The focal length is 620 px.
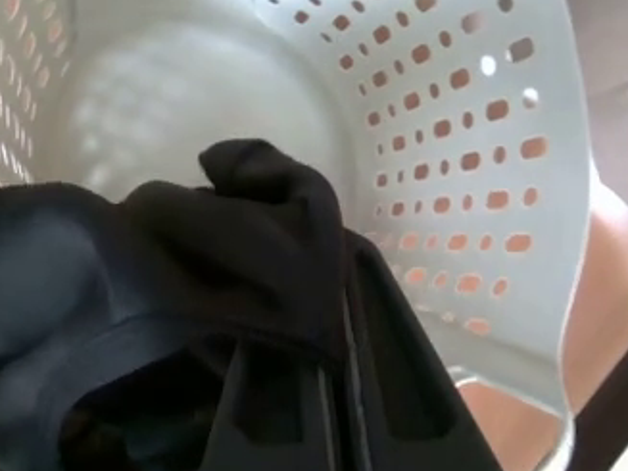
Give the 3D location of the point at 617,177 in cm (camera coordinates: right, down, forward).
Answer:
(39.0, -7.3, 83.3)

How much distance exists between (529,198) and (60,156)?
405 mm

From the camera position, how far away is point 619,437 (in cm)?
74.7

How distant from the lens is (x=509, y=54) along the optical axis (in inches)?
18.58

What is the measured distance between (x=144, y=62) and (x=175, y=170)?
10.6 cm

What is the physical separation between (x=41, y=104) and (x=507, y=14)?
366 millimetres

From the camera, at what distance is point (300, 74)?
635 mm

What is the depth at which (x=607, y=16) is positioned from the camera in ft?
2.18

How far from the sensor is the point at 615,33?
2.216 feet

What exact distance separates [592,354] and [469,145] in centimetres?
42.6

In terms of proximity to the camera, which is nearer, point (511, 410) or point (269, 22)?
point (269, 22)

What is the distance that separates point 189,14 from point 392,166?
0.24 metres

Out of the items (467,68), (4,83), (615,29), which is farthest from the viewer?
(615,29)

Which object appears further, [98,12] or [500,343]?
[98,12]

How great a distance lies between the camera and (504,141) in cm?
48.8

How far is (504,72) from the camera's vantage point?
1.578ft

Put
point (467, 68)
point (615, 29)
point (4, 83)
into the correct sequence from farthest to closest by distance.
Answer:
point (615, 29)
point (467, 68)
point (4, 83)

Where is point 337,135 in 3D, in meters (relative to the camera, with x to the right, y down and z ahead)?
(0.023, -0.101, 0.646)

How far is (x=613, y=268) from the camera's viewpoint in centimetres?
81.6

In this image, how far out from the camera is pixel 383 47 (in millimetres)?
572

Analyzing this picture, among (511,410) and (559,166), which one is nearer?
(559,166)

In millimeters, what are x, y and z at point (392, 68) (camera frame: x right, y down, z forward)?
(70, -149, 575)

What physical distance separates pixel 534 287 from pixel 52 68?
1.343ft
